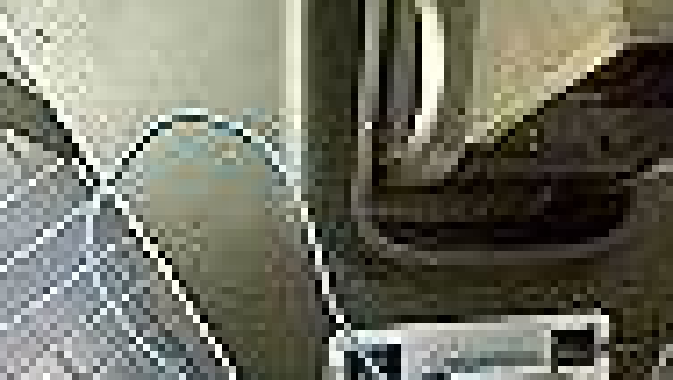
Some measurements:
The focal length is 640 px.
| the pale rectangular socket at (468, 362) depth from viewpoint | 44 centimetres |
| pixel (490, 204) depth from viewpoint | 49 centimetres |
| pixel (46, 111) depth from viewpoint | 39 centimetres |
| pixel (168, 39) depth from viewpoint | 37 centimetres |
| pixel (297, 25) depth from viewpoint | 40 centimetres |
